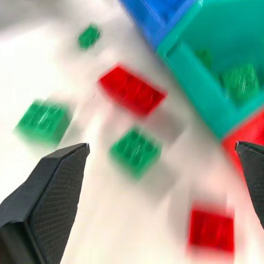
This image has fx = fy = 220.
depth of the small red block near x=211, y=231: 0.161 m
true width of the small red block near x=211, y=231: 0.033 m
